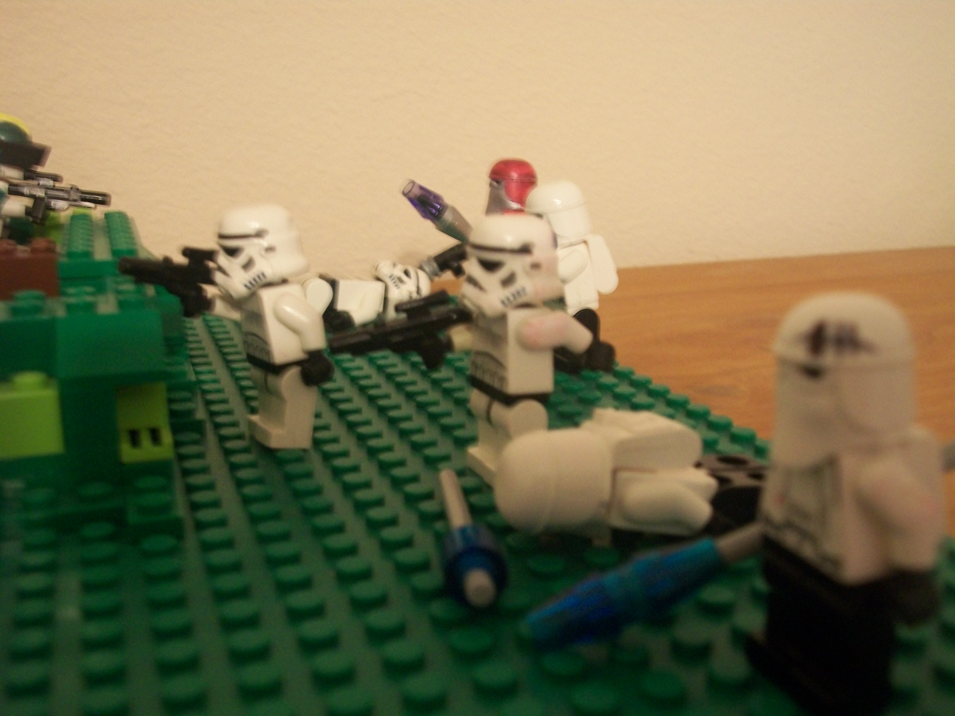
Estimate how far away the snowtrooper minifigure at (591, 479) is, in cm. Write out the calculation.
Edges: (495, 476), (716, 482)
True size ≈ 2.9 cm
Size in pixels = √((716 − 495)² + (482 − 476)²) = 221 px
Focal length ≈ 1100 px
Distance from the camera = focal length × true size / size in pixels = 1100 × 2.9 / 221 = 14.4 cm
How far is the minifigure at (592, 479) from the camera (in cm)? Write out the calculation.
Edges: (495, 480), (718, 484)
True size ≈ 3.0 cm
Size in pixels = √((718 − 495)² + (484 − 480)²) = 223 px
Distance from the camera = focal length × true size / size in pixels = 1100 × 3.0 / 223 = 14.8 cm
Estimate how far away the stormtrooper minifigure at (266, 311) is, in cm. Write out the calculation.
Edges: (240, 207), (300, 448)
True size ≈ 4.4 cm
Size in pixels = √((300 − 240)² + (448 − 207)²) = 248 px
Distance from the camera = focal length × true size / size in pixels = 1100 × 4.4 / 248 = 19.5 cm
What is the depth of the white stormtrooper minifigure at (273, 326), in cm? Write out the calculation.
Edges: (240, 207), (302, 449)
True size ≈ 4.4 cm
Size in pixels = √((302 − 240)² + (449 − 207)²) = 250 px
Distance from the camera = focal length × true size / size in pixels = 1100 × 4.4 / 250 = 19.4 cm
